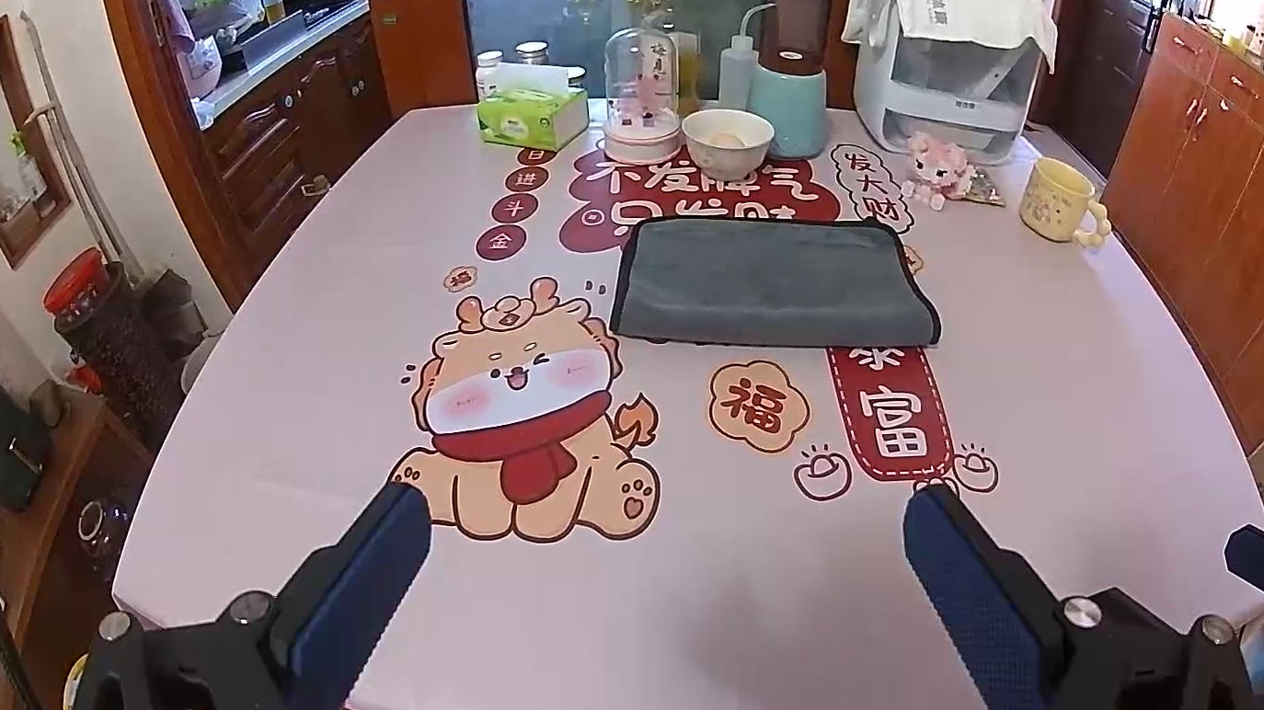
Q: In the picture, is moving to the yellow mug from the centre a move towards or away from the left edge?
A: Away from.
Q: In a 1x2 grid whose cells are indexed by decreasing x, which cell contains the yellow mug, column 0 or column 1?
A: Column 0.
Q: If only the right half of the picture were blacked out, would the pink plush be mostly blacked out too?
A: Yes.
